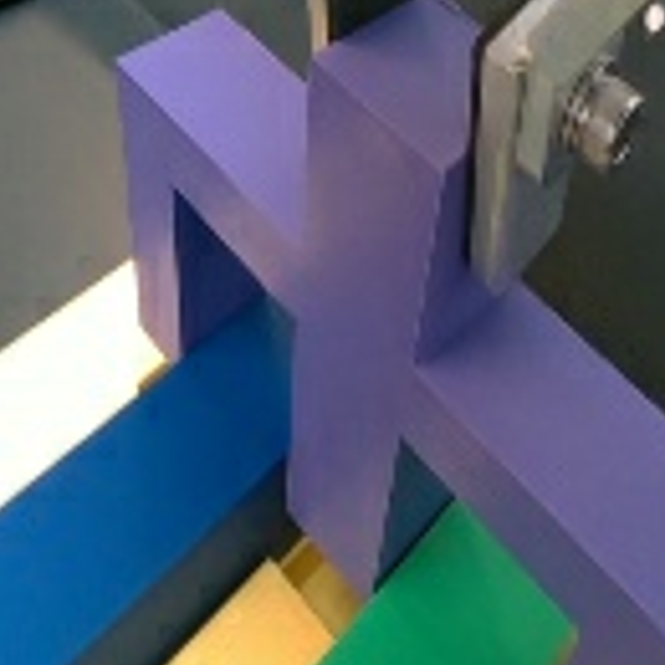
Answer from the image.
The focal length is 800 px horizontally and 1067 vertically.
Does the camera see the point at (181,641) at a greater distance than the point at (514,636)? Yes.
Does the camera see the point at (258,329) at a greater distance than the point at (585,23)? Yes.
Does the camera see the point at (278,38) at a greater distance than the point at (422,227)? Yes.
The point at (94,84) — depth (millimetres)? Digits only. 420
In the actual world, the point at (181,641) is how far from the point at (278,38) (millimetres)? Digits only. 248
